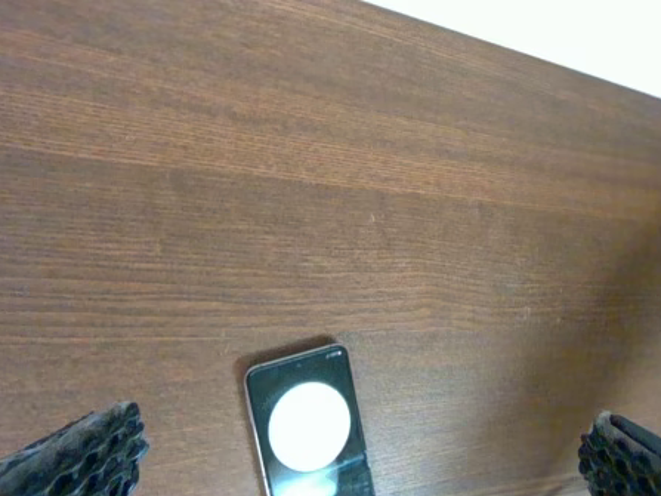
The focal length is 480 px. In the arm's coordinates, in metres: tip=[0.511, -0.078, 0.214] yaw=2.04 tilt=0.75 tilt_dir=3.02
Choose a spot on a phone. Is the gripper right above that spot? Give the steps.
Phone: at (299, 387)
Spot straight below the gripper: (201, 368)
Offset right in the image ≈ 0.061 m
Offset up in the image ≈ -0.013 m
Image right, in the arm's axes = (cos(yaw), sin(yaw)) = (cos(2.04), sin(2.04)) = (-0.452, 0.892)
Image up, in the arm's axes = (-sin(yaw), cos(yaw)) = (-0.892, -0.452)
Move = offset right · image right + offset up · image up = 0.061 · (-0.452, 0.892) + (-0.013) · (-0.892, -0.452) = (-0.016, 0.060) m
New position = tip + move = (0.511, -0.078) + (-0.016, 0.060) = (0.495, -0.018) m
Length of the move = √((-0.016)² + 0.060²) = 0.062 m
Lined up (within 0.02 m)? 0.062 ≥ 0.02, so no
